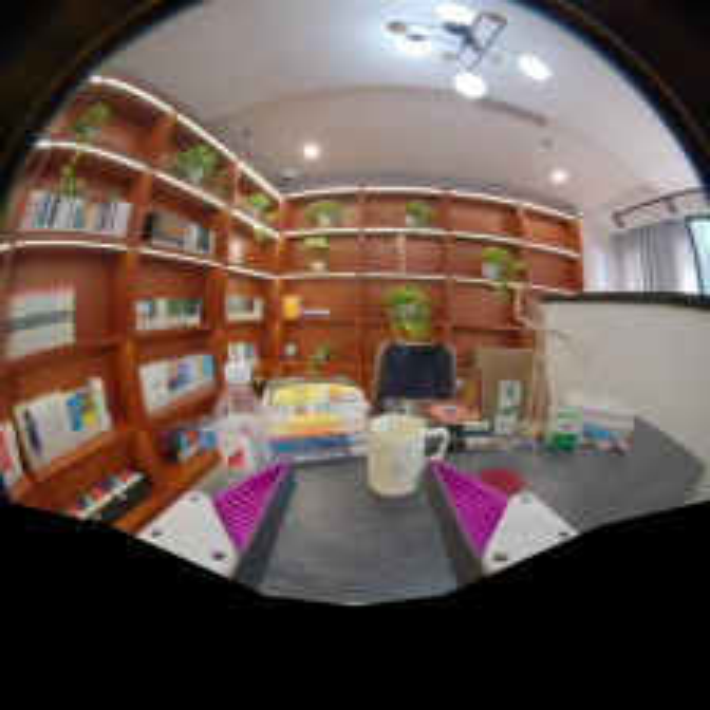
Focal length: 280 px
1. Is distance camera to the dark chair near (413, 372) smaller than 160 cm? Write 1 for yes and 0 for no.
1
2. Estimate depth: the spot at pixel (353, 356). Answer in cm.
It's 277.6 cm away.
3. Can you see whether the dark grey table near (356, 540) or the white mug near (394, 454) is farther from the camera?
It's the white mug.
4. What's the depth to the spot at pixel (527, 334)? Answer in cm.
230.6 cm from the camera.
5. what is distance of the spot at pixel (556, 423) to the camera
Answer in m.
It's 0.479 m away.
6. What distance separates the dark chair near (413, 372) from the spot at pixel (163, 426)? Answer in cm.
Close to 159.0 cm.
